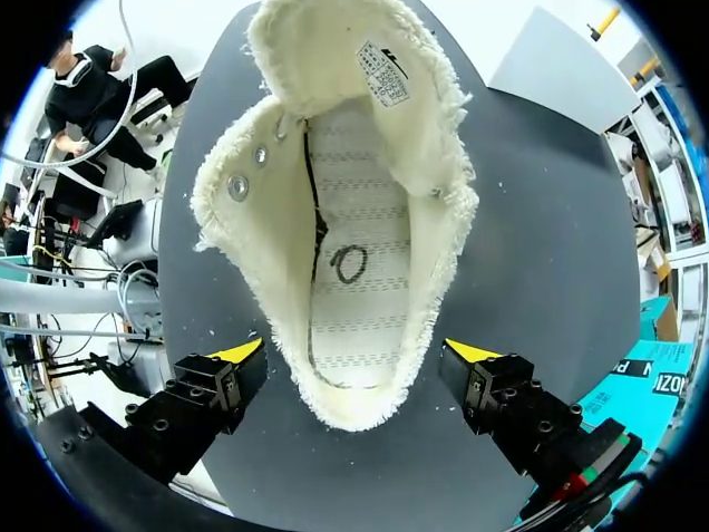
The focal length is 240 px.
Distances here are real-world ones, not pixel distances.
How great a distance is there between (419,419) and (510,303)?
0.119 metres

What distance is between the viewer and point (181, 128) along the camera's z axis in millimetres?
176

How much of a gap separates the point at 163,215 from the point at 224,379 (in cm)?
18.9

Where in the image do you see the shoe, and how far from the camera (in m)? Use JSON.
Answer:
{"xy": [342, 222], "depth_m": 0.156}

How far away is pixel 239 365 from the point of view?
0.081 metres

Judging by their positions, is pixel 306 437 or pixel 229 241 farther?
pixel 306 437

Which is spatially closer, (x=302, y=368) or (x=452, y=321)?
(x=302, y=368)

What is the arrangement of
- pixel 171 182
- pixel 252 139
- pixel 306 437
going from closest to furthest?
pixel 252 139 → pixel 306 437 → pixel 171 182

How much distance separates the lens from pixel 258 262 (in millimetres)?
90

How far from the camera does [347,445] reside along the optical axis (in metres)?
0.149

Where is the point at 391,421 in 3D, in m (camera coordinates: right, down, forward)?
(0.029, 0.120, 0.152)

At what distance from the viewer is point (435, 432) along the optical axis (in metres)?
0.150

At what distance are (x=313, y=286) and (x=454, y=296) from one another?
0.101 meters

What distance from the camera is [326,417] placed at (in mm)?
108

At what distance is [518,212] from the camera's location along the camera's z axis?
170 mm

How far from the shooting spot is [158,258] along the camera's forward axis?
0.163m

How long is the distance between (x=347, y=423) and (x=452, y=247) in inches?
4.16

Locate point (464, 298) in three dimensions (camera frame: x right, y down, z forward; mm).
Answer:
(82, 24, 163)
